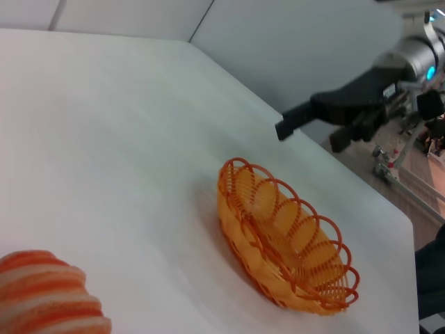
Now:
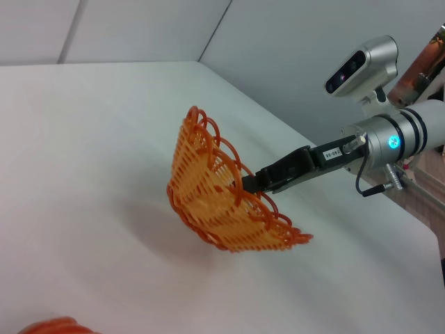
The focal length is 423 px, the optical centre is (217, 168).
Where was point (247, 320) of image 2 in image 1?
[220, 277]
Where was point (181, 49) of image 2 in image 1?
[172, 28]
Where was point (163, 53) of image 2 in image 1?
[154, 31]
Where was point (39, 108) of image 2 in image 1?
[28, 69]
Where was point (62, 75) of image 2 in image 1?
[53, 42]
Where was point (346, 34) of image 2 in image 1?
[335, 22]
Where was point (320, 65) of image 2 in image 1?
[308, 52]
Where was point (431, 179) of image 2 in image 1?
[415, 178]
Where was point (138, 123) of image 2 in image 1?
[125, 93]
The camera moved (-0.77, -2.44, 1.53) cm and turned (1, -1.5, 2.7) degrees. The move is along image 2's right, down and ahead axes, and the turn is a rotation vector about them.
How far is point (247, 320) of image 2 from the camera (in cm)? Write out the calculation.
In image 1: (220, 277)
Lens distortion: small
Without the rotation = (220, 277) rotated by (-1, 1.5, -2.7) degrees = (236, 284)
Disparity in y = 284 − 320 = -36 px
Pixels from centre = 284 − 168 = 116 px
Depth = (focal length × move down − pixels from centre × move ahead) ÷ disparity = (423 × (-2.44) − 116 × 1.53) ÷ (-36) = (-1032.12 − 177.48) ÷ (-36) = -1209.6 ÷ (-36) = 33.6 cm
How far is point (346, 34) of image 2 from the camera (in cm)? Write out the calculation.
In image 1: (335, 22)
Lens distortion: small
Without the rotation = (335, 22) rotated by (-1, 1.5, -2.7) degrees = (339, 24)
Disparity in y = 24 − 34 = -10 px
Pixels from centre = 24 − 168 = -144 px
Depth = (focal length × move down − pixels from centre × move ahead) ÷ disparity = (423 × (-2.44) − (-144) × 1.53) ÷ (-10) = (-1032.12 − (-220.32)) ÷ (-10) = -811.8 ÷ (-10) = 81.2 cm
